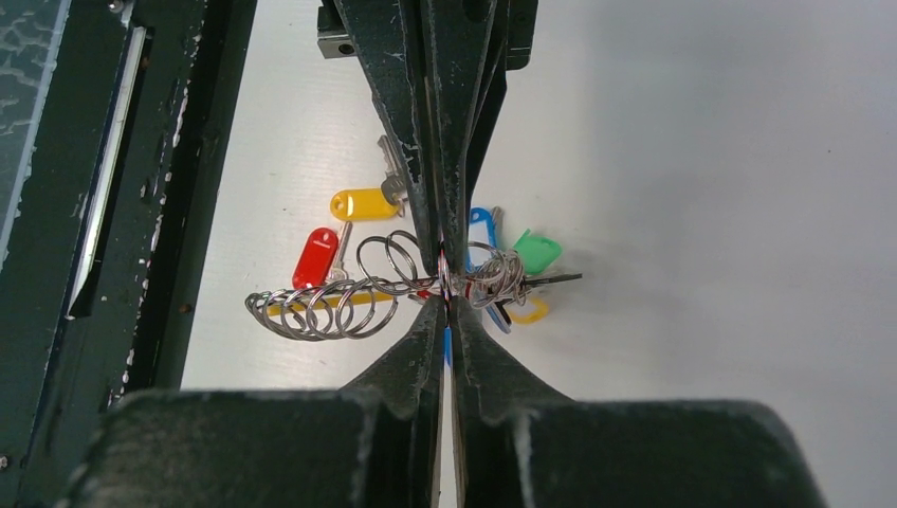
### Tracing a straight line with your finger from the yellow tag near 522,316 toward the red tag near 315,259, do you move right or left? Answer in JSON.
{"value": "left"}

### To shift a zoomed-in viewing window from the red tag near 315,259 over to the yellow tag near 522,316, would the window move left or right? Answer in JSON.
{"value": "right"}

